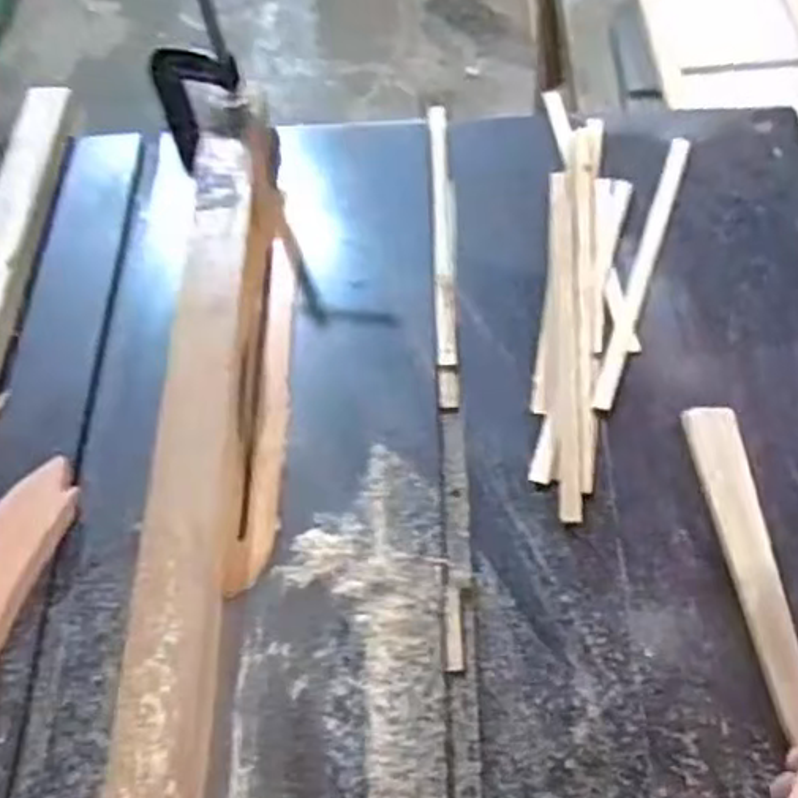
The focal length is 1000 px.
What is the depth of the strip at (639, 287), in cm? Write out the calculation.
Opposite edges: (673, 139), (603, 411)
True size ≈ 23.0 cm
Size in pixels = sqrt((673 - 603)^2 + (411 - 139)^2) = 281 px
Distance = focal length * true size / size in pixels = 1000 * 23.0 / 281 = 81.9 cm
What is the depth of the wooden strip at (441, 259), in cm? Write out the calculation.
Opposite edges: (439, 105), (449, 412)
True size ≈ 25.9 cm
Size in pixels = sqrt((449 - 439)^2 + (412 - 105)^2) = 307 px
Distance = focal length * true size / size in pixels = 1000 * 25.9 / 307 = 84.4 cm
